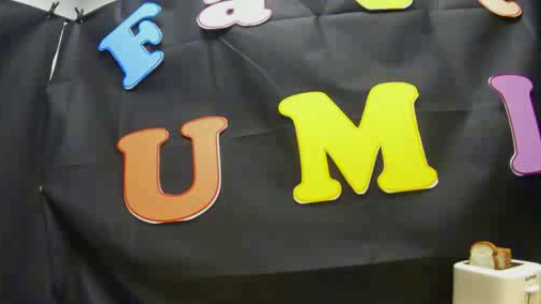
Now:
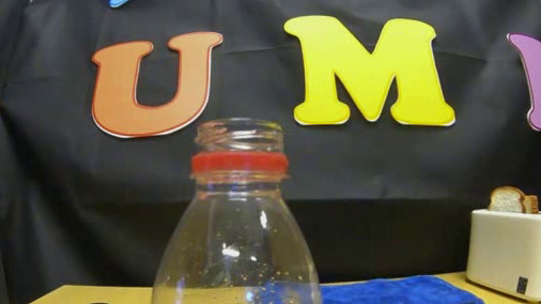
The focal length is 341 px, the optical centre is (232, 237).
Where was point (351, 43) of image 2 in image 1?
[339, 118]
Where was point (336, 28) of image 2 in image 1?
[325, 104]
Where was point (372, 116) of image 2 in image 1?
[361, 189]
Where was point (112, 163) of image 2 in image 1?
[147, 243]
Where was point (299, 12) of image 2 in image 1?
[291, 90]
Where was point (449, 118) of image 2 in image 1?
[432, 180]
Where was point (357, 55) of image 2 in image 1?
[345, 130]
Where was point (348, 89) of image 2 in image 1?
[338, 165]
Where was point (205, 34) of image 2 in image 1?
[212, 119]
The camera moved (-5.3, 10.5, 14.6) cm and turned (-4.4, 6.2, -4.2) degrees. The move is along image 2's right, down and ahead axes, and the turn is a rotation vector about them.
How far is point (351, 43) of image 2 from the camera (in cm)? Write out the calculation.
Match in image 1: (339, 118)
Lens distortion: too large to triangulate
Estimated depth ≈ 57.5 cm
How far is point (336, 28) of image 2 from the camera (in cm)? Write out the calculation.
Match in image 1: (325, 104)
Lens distortion: too large to triangulate
Estimated depth ≈ 57.7 cm
